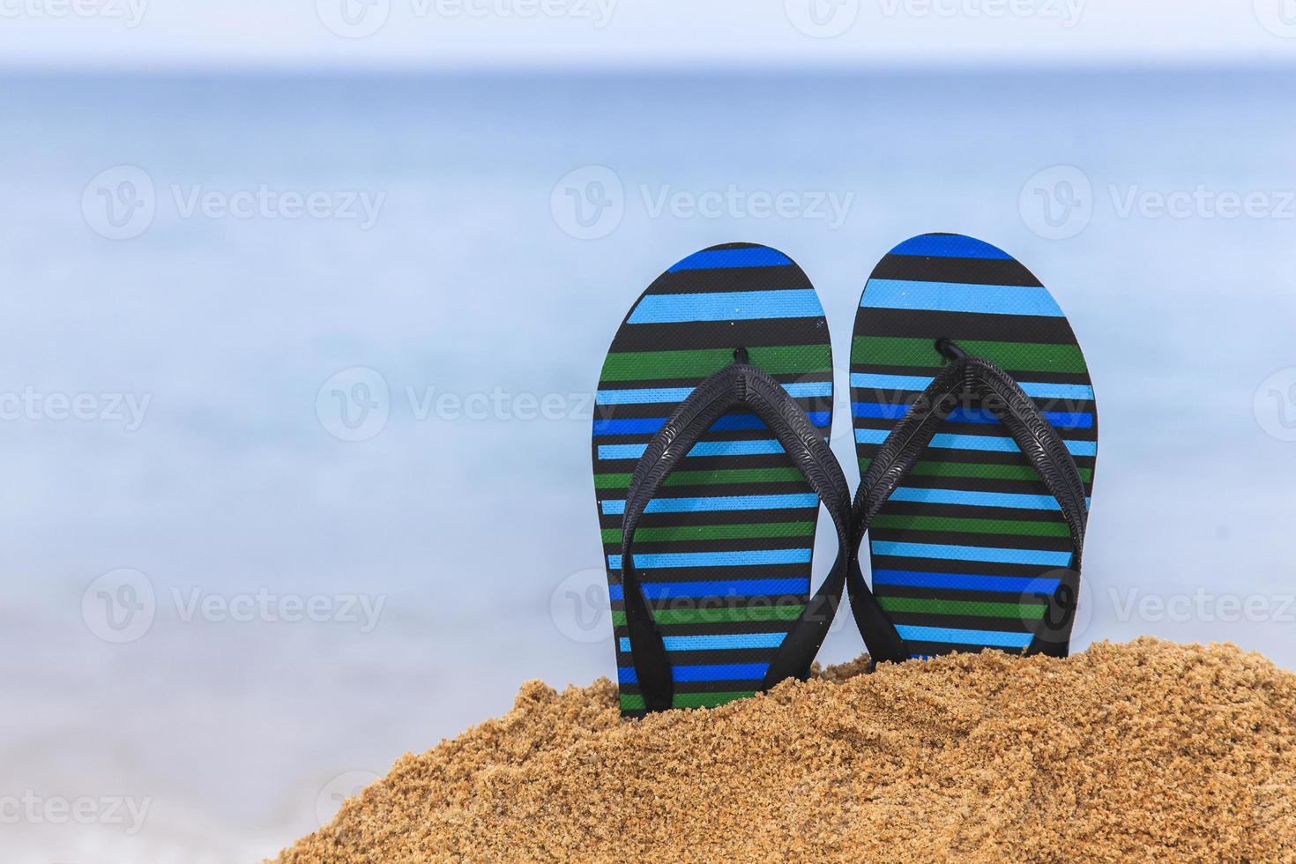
**How far is the black toe strap located at (665, 463) from me, looking through this camera? Round it.**
58cm.

**How far is the flip flop located at (717, 480) from me, looking through this camera? Round it.**
61cm.

**How far is the point at (1170, 732) from me, looking through this camera? Round it.**
50cm.

**How far is the point at (784, 728) from me, looking through this camera? Round it.**
53cm.

**How far is the point at (685, 499) from me, looking through this camera? Round it.**
61cm.

**How far is the point at (982, 575) from me, looking through this camera? Round it.**
61cm.

